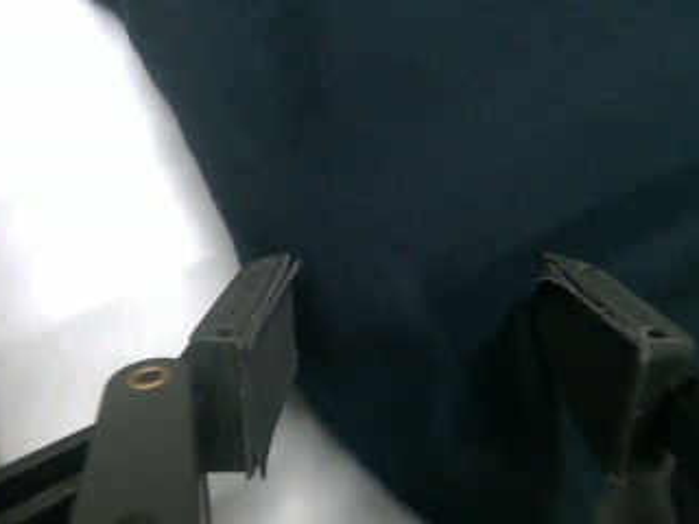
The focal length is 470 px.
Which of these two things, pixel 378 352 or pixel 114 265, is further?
pixel 114 265

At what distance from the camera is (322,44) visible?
143 millimetres

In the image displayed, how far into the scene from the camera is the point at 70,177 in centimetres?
13.0

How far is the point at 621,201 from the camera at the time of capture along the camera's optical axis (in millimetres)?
128

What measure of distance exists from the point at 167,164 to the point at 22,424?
0.240ft

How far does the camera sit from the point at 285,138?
0.124 m

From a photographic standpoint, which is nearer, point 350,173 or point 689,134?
point 350,173

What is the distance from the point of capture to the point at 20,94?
5.46 inches

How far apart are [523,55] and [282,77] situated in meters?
0.085

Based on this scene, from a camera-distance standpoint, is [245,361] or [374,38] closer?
[245,361]

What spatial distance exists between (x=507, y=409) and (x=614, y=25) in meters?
0.154

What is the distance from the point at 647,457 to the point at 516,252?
56 mm

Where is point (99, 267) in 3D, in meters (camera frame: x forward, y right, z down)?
(0.121, -0.063, 0.001)

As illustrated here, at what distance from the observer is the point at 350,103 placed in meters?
0.135

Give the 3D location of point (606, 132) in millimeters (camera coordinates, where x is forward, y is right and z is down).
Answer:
(146, 81, -41)

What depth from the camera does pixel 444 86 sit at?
0.484 ft

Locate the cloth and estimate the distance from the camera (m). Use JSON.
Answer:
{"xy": [416, 328], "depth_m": 0.099}

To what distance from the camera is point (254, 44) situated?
5.49 inches
